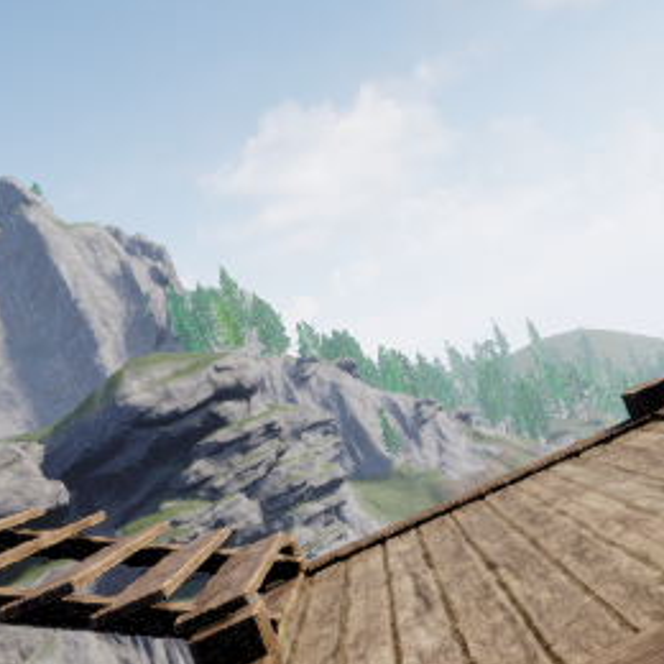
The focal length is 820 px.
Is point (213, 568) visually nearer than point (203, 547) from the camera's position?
No

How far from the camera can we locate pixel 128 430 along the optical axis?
86.4 metres

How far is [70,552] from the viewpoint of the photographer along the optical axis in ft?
18.6

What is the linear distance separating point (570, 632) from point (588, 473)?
96.5 inches

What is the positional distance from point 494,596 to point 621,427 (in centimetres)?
278

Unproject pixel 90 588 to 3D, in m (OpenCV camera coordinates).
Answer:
(-20.66, 23.56, 81.88)

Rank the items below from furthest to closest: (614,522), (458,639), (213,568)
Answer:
(213,568)
(614,522)
(458,639)

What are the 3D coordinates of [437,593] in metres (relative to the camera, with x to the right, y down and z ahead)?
(0.53, 1.24, 3.84)

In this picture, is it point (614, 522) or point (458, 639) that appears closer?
point (458, 639)

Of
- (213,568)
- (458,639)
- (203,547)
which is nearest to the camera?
(458,639)

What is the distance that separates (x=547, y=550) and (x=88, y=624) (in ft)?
7.14

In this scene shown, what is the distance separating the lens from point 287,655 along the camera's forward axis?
404 cm

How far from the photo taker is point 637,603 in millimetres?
2581

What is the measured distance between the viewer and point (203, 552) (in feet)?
16.4

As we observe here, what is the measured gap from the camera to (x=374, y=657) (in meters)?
3.34

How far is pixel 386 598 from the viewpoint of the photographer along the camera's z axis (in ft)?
13.8

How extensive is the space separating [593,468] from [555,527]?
1129 mm

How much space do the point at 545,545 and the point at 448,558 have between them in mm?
766

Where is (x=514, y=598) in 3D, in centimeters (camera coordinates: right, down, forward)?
(76, 110, 328)

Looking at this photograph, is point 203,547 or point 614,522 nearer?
point 614,522

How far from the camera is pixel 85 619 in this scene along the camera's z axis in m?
4.21

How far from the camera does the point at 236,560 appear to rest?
5.34m

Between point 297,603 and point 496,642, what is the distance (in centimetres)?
235
